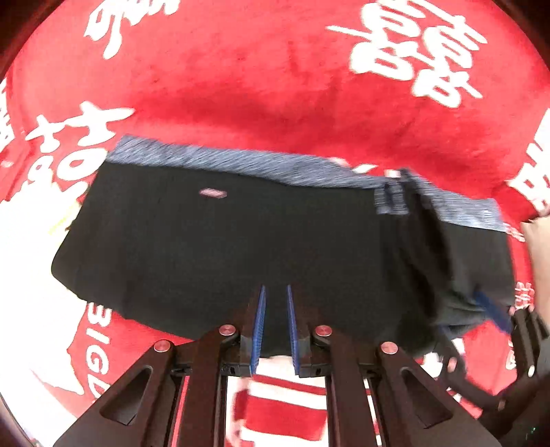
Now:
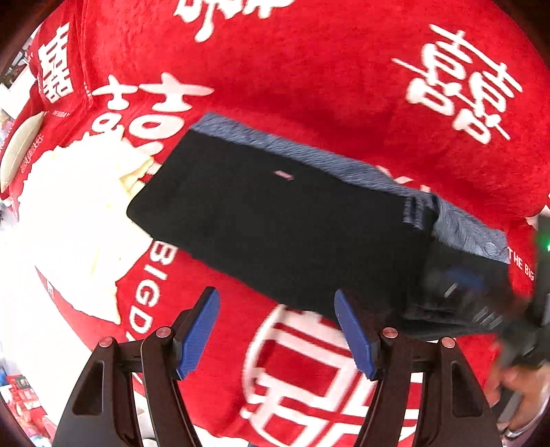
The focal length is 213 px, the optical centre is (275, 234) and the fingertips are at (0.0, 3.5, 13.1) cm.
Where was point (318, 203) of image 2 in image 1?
[261, 218]
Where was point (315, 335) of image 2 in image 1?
[292, 380]
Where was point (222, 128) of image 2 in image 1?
[136, 151]
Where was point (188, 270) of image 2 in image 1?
[126, 330]
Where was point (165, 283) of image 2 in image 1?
[110, 347]
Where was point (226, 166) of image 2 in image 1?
[145, 196]
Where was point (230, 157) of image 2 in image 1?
[148, 185]
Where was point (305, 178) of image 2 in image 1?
[240, 191]
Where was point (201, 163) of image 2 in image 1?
[118, 198]
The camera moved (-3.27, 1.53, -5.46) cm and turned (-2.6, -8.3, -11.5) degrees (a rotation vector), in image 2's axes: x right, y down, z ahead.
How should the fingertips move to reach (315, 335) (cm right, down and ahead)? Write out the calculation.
In image 1: (292, 380)
Lens distortion: too large to triangulate
Estimated depth ≈ 22.7 cm
Right of the camera ≈ 4.7 cm
Down from the camera ≈ 11.9 cm
Offset = (right, down, depth) − fingertips = (4.7, 11.9, 22.7) − (0.0, 3.5, 13.1) = (4.7, 8.4, 9.6) cm
Would closing now pinch that exact spot? no
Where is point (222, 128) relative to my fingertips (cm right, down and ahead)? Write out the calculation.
In image 1: (136, 151)
Lens distortion: too large to triangulate
Estimated depth ≈ 25.1 cm
Right of the camera ≈ -7.1 cm
Down from the camera ≈ -14.0 cm
Offset = (right, down, depth) − fingertips = (-7.1, -14.0, 25.1) − (0.0, 3.5, 13.1) = (-7.1, -17.5, 12.0) cm
Would closing now pinch that exact spot? no
